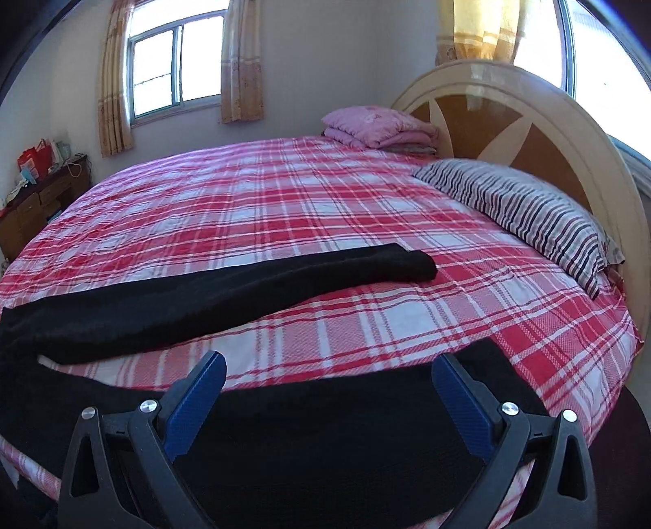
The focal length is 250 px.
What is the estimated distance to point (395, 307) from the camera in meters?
0.245

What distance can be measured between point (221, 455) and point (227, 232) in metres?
0.359

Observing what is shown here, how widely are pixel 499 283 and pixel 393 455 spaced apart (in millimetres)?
249

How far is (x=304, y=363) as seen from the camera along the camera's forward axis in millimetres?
199

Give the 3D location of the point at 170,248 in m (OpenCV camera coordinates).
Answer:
(-0.274, -0.055, 0.370)

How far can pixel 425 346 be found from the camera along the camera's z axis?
20.2 cm

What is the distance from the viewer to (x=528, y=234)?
0.385 meters

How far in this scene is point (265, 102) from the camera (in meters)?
1.736

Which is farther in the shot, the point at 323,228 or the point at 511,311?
the point at 323,228

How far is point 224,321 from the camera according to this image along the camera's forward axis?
233mm

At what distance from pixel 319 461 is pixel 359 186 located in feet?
1.948

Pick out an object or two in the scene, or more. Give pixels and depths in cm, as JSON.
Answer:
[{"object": "folded pink quilt", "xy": [379, 124], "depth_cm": 95.2}, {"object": "striped pillow", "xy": [521, 212], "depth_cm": 40.9}, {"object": "pants", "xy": [212, 285], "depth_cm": 28.5}]

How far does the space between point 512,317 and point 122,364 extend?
426 mm

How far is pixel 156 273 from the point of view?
1.044 feet

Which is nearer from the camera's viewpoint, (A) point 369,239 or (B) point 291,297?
(B) point 291,297

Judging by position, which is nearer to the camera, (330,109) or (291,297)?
(291,297)

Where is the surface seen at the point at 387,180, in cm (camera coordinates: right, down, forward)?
(16.9, -28.1, 65.1)

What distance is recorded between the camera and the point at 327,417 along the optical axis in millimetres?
159
